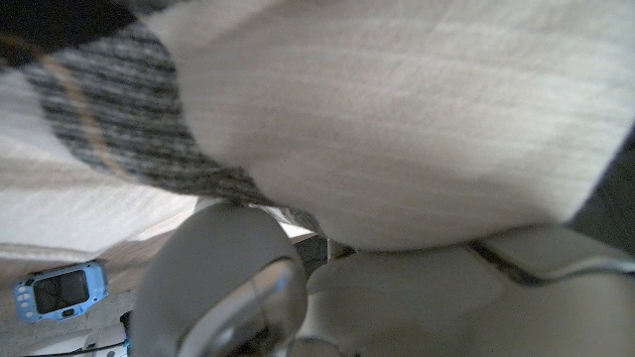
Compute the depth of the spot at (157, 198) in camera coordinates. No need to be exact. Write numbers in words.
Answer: twelve centimetres
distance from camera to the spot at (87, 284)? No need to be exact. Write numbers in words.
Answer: thirty centimetres
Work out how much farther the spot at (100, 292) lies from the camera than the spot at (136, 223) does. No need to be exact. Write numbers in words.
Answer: eighteen centimetres
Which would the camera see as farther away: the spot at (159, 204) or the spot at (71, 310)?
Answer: the spot at (71, 310)
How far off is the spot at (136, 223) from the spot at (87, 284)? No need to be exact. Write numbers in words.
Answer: twenty-nine centimetres
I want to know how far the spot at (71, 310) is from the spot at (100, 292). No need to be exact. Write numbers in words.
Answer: three centimetres
